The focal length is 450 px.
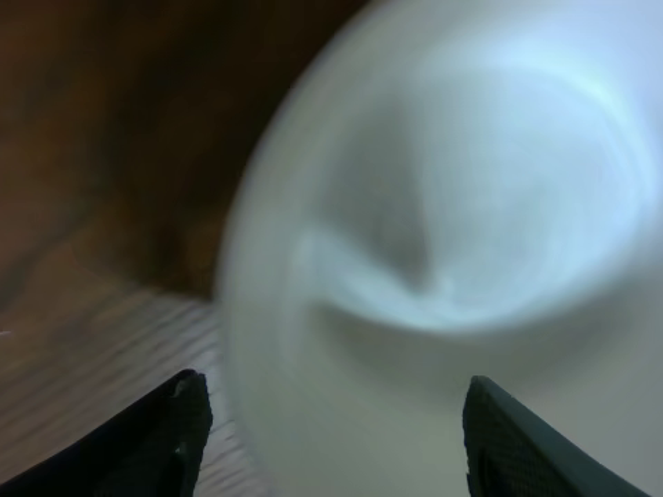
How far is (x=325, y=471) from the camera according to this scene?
0.133 m

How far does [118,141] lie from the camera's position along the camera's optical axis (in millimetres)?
101

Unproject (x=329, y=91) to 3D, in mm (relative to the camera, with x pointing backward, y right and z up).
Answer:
(-103, 0, 36)

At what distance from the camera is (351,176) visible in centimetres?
10.7

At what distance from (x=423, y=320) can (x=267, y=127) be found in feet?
0.211

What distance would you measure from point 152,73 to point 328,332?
75 mm

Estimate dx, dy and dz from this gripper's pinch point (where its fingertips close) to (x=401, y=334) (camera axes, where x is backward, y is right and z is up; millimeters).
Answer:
(-27, 19, 11)

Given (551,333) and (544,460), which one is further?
(551,333)

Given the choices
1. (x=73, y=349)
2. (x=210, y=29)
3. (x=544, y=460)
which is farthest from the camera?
(x=73, y=349)

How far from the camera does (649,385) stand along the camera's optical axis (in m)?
0.135

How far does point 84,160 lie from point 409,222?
78 millimetres

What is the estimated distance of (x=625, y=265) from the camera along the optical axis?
0.397ft

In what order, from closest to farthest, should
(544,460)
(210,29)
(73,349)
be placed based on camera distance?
1. (544,460)
2. (210,29)
3. (73,349)

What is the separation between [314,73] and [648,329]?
0.117 metres

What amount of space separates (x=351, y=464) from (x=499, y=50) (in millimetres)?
119

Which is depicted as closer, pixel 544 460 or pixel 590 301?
pixel 544 460

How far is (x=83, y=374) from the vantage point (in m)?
0.118

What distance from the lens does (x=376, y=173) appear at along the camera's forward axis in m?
0.107

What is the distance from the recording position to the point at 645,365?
0.433 ft

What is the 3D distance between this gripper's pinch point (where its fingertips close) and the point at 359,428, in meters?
0.040

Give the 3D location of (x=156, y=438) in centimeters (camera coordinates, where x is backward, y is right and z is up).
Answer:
(-7.1, -2.8, -3.0)

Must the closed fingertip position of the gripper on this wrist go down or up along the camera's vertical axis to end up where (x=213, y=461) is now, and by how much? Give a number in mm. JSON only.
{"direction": "down", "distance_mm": 28}

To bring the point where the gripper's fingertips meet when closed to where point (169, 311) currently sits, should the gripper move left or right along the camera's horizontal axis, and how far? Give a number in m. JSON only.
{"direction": "left", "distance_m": 0.041}

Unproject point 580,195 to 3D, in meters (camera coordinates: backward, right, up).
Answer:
(-0.113, 0.063, 0.013)

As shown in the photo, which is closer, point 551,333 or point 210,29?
point 210,29

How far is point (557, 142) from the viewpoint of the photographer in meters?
0.108

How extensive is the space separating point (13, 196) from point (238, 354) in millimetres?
66
